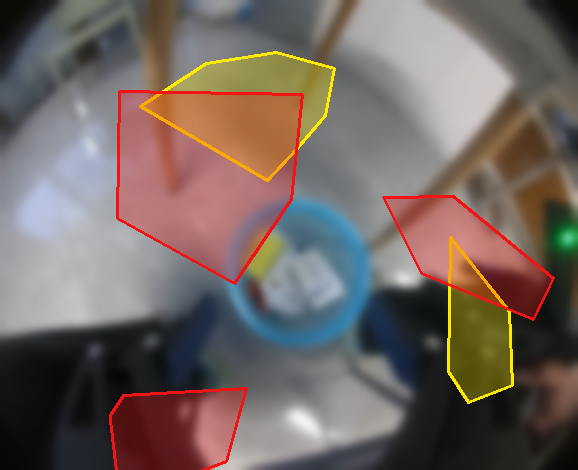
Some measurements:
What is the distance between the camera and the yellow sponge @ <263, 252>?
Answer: 15.5 in
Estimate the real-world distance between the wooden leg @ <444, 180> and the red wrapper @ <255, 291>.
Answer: 16.0 in
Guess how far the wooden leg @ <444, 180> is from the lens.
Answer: 12.0 in
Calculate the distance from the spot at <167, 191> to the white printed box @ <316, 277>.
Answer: 19.1 in
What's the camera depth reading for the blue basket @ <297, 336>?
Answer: 13.0 in
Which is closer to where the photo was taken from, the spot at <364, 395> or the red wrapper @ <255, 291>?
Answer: the red wrapper @ <255, 291>
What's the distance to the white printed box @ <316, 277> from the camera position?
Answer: 16.4 in
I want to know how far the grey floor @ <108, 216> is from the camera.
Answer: 19.8 in
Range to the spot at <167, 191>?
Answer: 22.3 in
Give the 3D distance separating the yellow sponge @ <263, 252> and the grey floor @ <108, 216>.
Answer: 20.7 in
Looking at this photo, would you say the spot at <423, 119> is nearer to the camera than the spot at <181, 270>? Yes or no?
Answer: no
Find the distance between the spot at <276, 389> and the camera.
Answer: 19.2 in
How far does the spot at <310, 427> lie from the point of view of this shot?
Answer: 18.4 in
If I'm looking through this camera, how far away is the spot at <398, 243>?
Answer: 27.2 in
